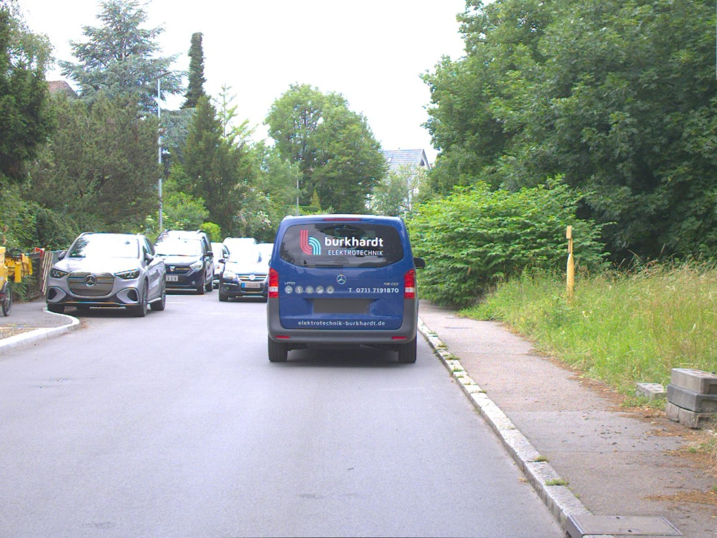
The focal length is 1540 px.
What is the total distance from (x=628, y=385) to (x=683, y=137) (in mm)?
19550

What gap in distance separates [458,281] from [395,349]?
14442 mm

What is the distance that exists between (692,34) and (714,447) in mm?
29514

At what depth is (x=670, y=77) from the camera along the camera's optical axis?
3349 centimetres

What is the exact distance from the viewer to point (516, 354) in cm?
2067

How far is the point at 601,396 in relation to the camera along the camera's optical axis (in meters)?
14.9

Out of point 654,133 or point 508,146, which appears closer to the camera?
point 654,133

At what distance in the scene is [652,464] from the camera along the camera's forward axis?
10.2 metres

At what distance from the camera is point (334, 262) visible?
59.2 ft

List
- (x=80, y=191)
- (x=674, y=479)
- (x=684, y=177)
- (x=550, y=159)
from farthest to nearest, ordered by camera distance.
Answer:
(x=80, y=191) → (x=550, y=159) → (x=684, y=177) → (x=674, y=479)

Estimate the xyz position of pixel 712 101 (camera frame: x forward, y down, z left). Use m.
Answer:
(33.10, -3.57, -7.62)

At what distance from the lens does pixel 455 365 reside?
19.3m

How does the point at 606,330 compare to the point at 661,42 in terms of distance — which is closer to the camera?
the point at 606,330

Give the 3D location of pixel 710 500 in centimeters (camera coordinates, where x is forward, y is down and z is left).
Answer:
(872, 130, -199)

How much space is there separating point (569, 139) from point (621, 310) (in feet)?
45.6

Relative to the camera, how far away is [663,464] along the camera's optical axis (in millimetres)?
10165

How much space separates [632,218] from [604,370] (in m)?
16.7

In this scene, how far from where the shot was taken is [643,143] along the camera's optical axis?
3409 centimetres

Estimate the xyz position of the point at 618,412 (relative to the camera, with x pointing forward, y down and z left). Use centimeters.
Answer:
(1332, 123, -225)

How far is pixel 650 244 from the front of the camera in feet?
124

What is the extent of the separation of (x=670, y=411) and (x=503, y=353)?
24.8ft

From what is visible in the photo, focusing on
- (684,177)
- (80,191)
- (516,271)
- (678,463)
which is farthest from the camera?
(80,191)
